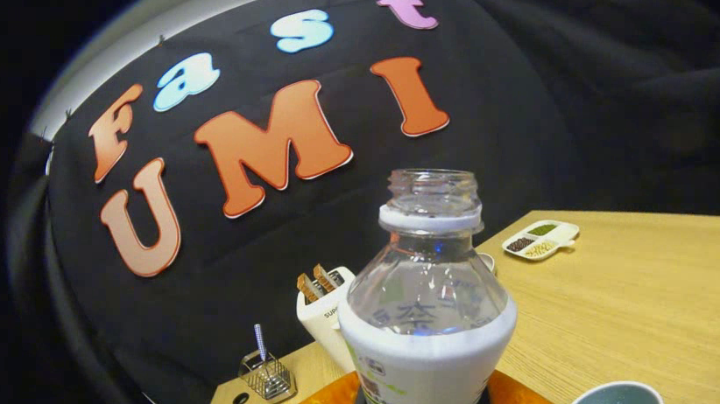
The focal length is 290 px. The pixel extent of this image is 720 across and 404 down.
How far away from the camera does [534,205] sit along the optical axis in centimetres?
85.6

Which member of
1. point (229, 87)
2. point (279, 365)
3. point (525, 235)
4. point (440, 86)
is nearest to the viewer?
point (279, 365)

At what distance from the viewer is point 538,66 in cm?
95.3

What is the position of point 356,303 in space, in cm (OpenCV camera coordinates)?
(-0.2, 3.6, 8.4)

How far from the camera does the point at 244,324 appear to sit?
0.634m

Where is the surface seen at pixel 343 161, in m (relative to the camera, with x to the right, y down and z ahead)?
(-0.044, -0.121, 0.735)

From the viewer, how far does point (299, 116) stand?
730 millimetres

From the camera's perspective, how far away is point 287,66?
0.752 m

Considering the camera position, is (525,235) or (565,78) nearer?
(525,235)

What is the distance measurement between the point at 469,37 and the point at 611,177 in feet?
2.852

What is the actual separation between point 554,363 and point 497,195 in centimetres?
67.0

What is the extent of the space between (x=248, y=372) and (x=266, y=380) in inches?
2.09

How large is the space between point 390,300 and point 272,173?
0.670 m

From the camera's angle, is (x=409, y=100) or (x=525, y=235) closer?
(x=525, y=235)

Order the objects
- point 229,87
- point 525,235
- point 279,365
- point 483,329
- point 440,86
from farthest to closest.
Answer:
point 440,86 → point 229,87 → point 525,235 → point 279,365 → point 483,329

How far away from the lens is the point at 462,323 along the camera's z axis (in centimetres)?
6.9

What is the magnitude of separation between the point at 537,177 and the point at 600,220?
0.401 m

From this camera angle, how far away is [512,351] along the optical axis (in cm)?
29.6

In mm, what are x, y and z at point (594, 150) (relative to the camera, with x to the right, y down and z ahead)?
(903, -291, 858)

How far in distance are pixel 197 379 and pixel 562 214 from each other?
1197 mm

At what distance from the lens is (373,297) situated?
8.2 cm

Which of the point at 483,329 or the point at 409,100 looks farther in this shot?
the point at 409,100

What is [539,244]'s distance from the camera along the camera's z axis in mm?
541
